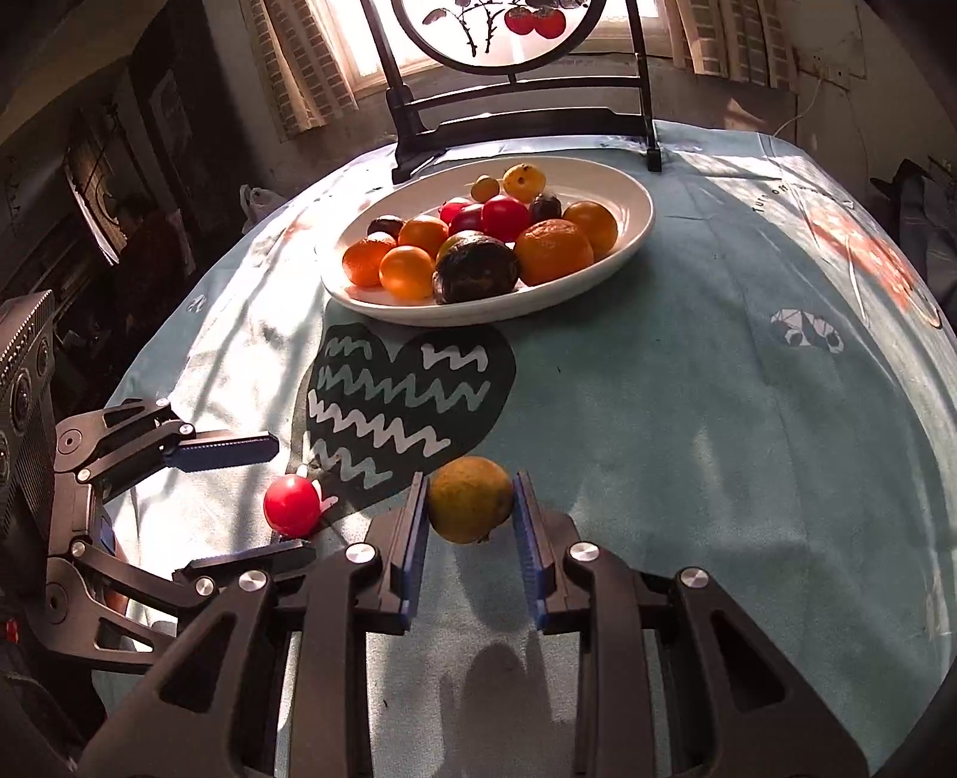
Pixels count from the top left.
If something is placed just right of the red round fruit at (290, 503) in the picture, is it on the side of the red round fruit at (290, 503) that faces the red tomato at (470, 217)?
yes
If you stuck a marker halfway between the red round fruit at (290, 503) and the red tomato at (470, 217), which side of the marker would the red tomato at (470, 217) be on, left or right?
right
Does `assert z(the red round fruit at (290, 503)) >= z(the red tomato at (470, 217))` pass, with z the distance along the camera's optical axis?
no
